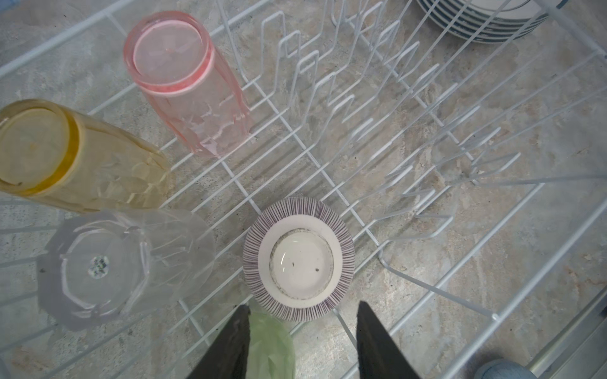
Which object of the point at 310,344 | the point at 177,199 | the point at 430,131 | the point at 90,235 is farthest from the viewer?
the point at 430,131

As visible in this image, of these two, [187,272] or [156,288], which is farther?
[187,272]

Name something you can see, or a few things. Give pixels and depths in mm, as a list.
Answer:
- striped bowl (299, 259): 162 mm

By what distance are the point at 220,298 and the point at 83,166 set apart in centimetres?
16.5

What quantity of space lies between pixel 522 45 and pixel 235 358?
18.76 inches

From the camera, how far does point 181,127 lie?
192 millimetres

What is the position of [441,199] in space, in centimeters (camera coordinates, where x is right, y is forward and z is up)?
(17.5, 26.1, -0.6)

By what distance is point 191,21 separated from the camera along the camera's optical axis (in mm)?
159

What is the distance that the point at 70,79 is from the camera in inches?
10.63

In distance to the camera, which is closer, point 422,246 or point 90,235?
point 90,235

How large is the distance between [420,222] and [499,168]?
126 millimetres

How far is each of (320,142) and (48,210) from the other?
323mm

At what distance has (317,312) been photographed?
0.577ft

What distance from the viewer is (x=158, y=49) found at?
0.513 feet

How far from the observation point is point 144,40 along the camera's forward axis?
15.7cm

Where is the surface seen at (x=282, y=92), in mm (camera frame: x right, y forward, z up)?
(-22, 277, 124)

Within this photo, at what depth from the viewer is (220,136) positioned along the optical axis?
0.698ft

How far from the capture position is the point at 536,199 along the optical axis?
0.870 feet
